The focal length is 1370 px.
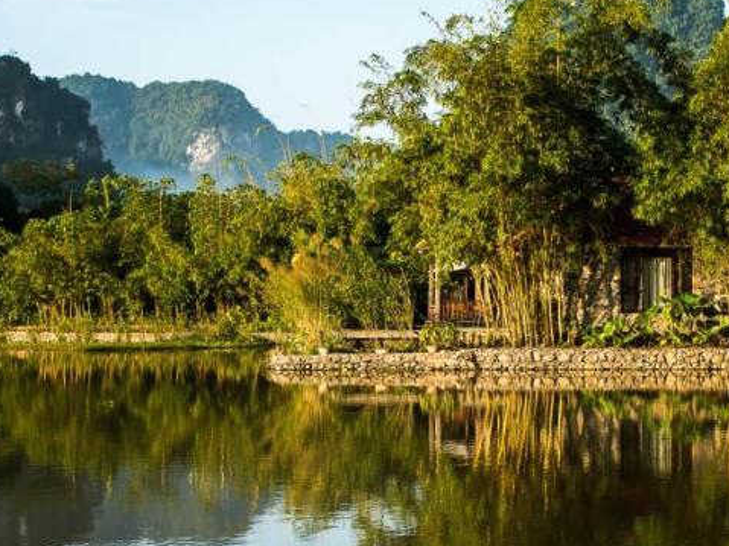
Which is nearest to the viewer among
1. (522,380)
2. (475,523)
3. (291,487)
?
(475,523)

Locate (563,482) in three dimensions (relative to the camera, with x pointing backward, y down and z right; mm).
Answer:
(-14749, 2289, 2176)

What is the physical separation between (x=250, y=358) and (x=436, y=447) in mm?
19541

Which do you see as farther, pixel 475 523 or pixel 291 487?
pixel 291 487

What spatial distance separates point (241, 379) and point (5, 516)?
53.4 ft

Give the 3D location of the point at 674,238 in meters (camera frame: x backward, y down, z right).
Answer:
(-31.22, -0.80, 7.14)

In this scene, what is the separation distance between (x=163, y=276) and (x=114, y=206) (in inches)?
424

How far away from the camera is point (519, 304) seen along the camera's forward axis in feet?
102

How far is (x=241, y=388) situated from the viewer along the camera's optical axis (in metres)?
27.4

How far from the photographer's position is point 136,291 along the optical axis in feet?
147

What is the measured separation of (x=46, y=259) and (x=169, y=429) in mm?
25102

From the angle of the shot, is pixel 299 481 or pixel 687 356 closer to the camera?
pixel 299 481

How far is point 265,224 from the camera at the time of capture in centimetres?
4179

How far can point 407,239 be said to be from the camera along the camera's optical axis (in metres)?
32.6

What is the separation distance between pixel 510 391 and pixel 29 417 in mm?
9007

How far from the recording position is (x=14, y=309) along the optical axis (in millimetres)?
45653

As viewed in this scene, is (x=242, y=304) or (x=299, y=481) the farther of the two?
(x=242, y=304)

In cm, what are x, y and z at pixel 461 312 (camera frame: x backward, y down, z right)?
(-3544, 103, 254)

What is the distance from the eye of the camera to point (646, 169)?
1145 inches

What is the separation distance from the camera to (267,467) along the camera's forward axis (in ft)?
54.6

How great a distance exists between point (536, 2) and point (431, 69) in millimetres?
2884

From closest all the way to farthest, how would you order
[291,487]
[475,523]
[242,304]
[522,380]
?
[475,523], [291,487], [522,380], [242,304]

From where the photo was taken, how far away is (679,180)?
28.5m
